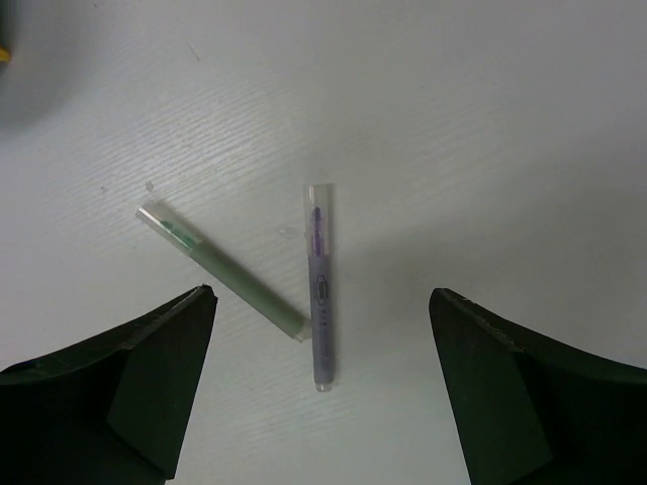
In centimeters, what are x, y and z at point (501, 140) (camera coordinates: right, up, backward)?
(9.3, 5.1, -20.2)

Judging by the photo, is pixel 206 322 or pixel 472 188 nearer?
pixel 206 322

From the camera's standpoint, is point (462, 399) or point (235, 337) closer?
point (462, 399)

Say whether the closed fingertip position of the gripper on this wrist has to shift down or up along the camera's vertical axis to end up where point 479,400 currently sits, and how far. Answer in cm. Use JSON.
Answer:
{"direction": "down", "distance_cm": 2.0}

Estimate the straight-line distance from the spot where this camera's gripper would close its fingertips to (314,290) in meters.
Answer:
0.08

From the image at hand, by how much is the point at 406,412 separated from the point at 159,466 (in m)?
0.17

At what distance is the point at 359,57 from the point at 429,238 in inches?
4.00

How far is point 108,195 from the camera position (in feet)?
0.77

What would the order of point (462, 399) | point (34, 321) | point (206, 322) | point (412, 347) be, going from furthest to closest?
1. point (34, 321)
2. point (412, 347)
3. point (206, 322)
4. point (462, 399)

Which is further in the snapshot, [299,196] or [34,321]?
[34,321]

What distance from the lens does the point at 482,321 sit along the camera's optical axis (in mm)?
105

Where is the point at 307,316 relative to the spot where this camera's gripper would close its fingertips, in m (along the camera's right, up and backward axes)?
(-0.007, -0.023, -0.083)

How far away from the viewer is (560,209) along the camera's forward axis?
0.20 m

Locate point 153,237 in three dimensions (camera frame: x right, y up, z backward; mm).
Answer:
(-99, 2, -235)

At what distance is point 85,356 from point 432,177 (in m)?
0.18

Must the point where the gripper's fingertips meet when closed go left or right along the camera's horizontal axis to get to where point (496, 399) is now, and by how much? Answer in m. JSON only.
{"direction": "right", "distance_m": 0.041}

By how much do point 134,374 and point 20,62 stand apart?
0.23 meters

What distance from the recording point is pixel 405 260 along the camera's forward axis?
218 mm

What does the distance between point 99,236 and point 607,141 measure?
284mm

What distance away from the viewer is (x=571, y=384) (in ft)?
0.21

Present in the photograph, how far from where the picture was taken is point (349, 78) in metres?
0.21

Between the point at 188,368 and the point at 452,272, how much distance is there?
0.484 ft

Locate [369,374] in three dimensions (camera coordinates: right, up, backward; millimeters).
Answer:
(29, -78, -233)

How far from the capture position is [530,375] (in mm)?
77

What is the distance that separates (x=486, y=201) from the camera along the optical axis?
208 millimetres

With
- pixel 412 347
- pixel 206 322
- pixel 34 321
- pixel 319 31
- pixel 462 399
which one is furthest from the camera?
pixel 34 321

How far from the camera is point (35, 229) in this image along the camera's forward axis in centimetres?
24.5
